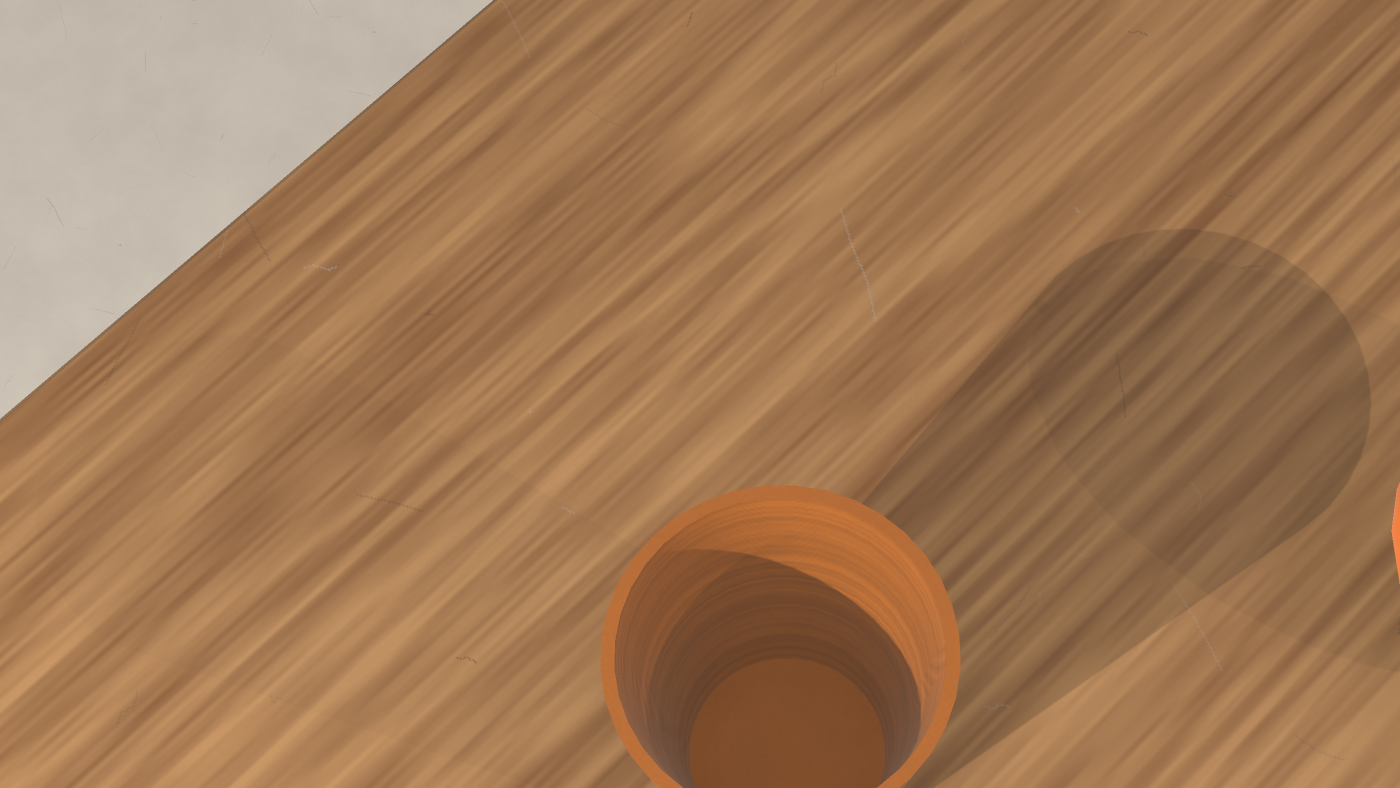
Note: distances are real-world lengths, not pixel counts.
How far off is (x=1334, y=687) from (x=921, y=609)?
127mm

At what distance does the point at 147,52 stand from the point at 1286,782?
0.998 m

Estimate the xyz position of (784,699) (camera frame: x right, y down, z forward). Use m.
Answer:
(0.021, 0.075, 0.606)

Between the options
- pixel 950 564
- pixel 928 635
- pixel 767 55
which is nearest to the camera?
pixel 928 635

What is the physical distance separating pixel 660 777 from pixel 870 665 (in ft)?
0.295

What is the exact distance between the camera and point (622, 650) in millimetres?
535

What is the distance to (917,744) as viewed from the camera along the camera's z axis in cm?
52.6

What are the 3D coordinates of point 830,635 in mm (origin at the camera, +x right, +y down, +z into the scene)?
(31, 58, 593)

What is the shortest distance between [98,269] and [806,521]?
0.911m

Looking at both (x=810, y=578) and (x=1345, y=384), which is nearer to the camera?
(x=810, y=578)

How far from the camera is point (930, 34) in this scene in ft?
2.236

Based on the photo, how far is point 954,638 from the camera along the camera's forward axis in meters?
0.525

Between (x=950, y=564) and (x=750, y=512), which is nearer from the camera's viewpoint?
(x=750, y=512)

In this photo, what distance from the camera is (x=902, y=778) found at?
514 millimetres

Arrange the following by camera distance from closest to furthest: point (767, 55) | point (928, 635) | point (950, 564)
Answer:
1. point (928, 635)
2. point (950, 564)
3. point (767, 55)

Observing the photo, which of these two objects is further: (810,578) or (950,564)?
(950,564)

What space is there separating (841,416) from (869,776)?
9.6 centimetres

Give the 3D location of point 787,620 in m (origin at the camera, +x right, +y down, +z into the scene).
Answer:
(0.021, 0.054, 0.592)

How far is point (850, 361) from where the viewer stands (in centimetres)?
64.5

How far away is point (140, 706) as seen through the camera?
61.8cm

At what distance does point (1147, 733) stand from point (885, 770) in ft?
0.215

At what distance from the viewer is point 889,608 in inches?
22.01

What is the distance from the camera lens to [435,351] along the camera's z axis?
65.2 cm
